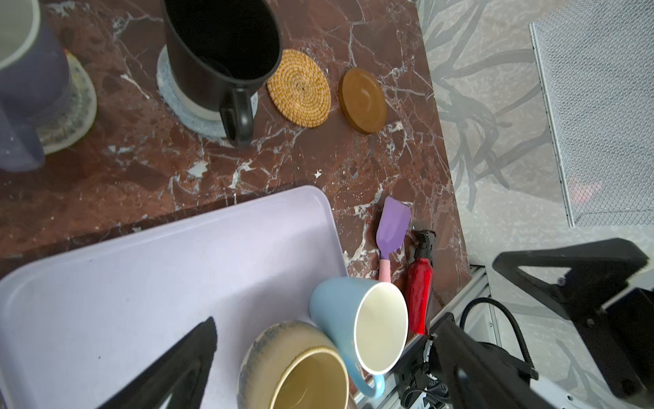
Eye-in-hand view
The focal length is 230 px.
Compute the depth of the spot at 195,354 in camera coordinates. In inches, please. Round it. The spot at 195,354 sits about 3 in away.
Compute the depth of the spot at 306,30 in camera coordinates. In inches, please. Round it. The spot at 306,30 sits about 14 in away.
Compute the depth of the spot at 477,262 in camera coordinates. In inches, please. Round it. The spot at 477,262 sits about 25 in away.
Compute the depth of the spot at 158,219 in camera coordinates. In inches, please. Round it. The spot at 158,219 sits about 9 in away.
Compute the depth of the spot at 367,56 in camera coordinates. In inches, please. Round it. The spot at 367,56 sits about 17 in away.
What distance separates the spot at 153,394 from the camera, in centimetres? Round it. That's 6 cm.
